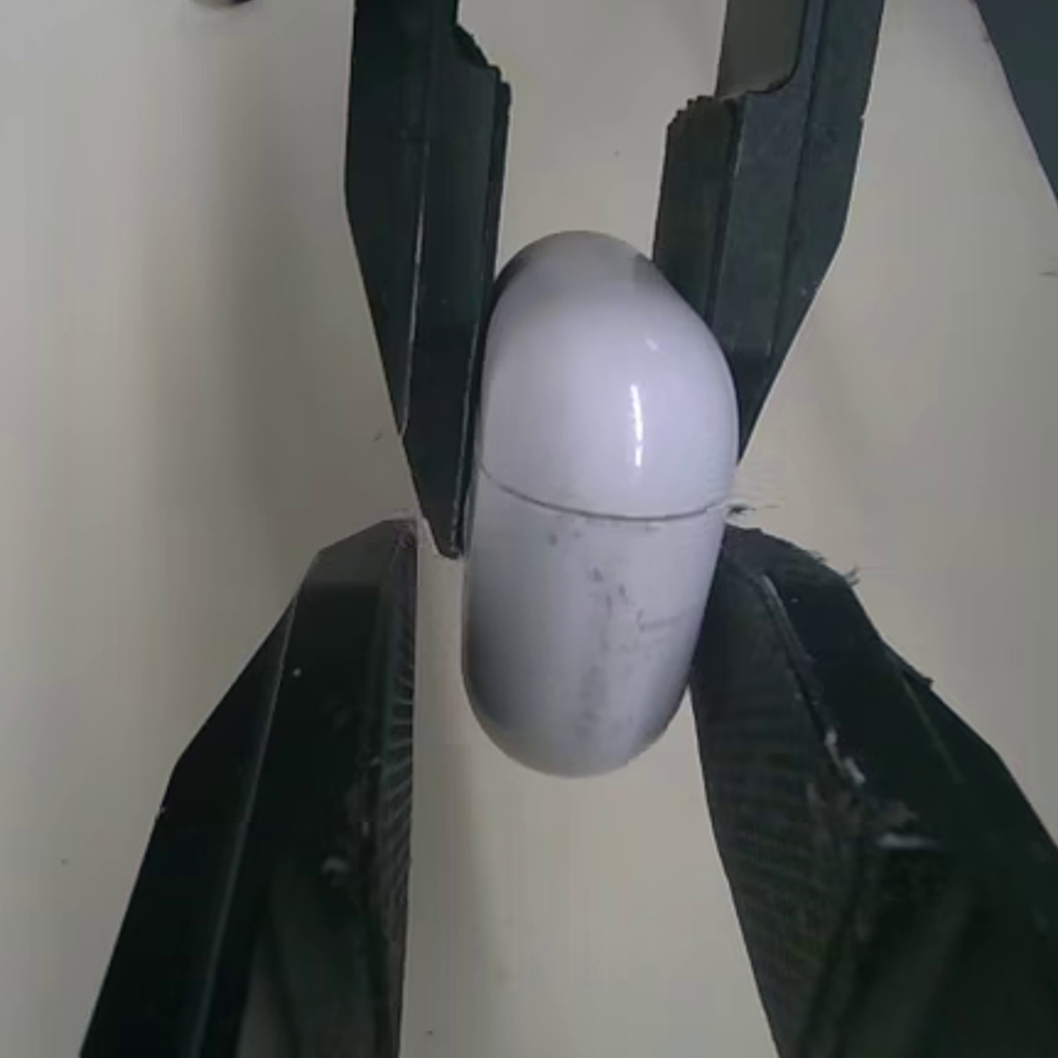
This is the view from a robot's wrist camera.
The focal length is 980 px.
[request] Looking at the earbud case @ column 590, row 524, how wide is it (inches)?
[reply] 0.8
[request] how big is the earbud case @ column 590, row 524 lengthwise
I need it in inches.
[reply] 1.7
